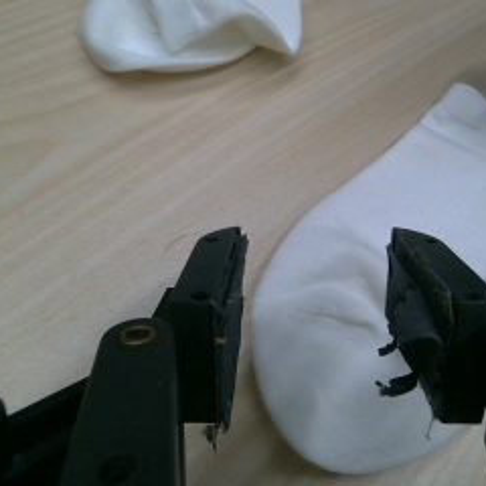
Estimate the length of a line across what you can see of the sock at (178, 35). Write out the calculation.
Real size ≈ 8.9 cm
Edges: (82, 35), (300, 35)
Size in the image = 300 − 82 = 218 px
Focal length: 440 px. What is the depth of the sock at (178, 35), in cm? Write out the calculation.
Depth = focal length × real size / size in the image = 440 × 8.9 / 218 = 18.0 cm
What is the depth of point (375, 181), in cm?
16.9
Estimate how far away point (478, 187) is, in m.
0.178
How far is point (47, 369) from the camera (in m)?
0.114
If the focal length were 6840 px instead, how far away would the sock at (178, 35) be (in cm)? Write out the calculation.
Depth = focal length × real size / size in the image = 6840 × 8.9 / 218 = 279.2 cm
